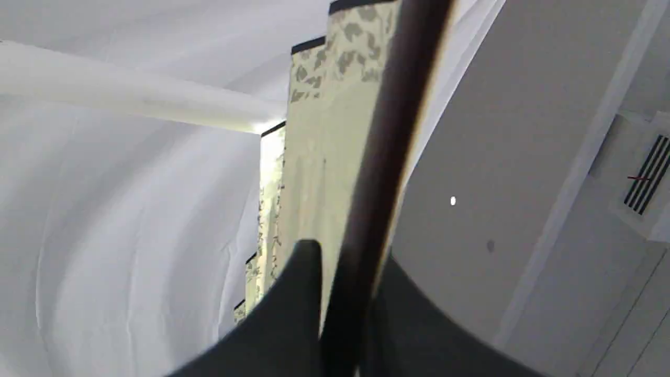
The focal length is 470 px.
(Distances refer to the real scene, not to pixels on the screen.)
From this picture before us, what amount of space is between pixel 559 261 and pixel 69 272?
2.857 metres

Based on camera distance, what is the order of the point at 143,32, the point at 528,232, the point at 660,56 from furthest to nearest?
the point at 528,232, the point at 660,56, the point at 143,32

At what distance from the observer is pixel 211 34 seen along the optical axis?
48.98 inches

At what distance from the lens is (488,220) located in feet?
10.478

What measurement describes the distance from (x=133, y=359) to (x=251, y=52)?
1035 mm

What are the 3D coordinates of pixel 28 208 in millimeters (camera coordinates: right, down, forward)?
(-801, 126, 1264)

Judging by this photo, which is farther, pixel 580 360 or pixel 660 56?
pixel 580 360

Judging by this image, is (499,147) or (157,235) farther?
(499,147)

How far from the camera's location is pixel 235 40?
49.85 inches

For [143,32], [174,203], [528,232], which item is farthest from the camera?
[528,232]

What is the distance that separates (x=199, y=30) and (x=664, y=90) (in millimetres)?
2661

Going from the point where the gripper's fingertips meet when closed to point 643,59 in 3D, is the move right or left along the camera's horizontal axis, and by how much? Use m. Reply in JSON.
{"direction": "right", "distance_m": 1.691}

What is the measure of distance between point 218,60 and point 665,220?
8.696ft

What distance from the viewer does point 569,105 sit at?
105.27 inches

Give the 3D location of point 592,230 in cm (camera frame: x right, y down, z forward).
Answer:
(167.3, 44.2, 302.5)

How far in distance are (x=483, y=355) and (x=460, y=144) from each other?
3.099 m

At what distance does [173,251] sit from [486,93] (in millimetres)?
2097

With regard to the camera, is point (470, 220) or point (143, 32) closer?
point (143, 32)

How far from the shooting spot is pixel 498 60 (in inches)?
107.29

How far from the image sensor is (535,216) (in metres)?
3.032

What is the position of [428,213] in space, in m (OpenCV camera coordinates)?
(0.698, 0.373, 3.341)

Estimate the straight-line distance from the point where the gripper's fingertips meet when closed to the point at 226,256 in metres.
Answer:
1.443

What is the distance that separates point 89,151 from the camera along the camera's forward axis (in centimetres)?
126.7

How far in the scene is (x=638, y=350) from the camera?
10.126 ft

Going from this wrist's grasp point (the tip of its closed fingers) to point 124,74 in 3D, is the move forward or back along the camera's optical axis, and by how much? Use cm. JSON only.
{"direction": "forward", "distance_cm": 16.5}

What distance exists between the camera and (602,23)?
2.416 metres

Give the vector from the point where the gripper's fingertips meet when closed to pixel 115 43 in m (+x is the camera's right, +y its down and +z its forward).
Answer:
(-0.533, -0.322, 1.059)
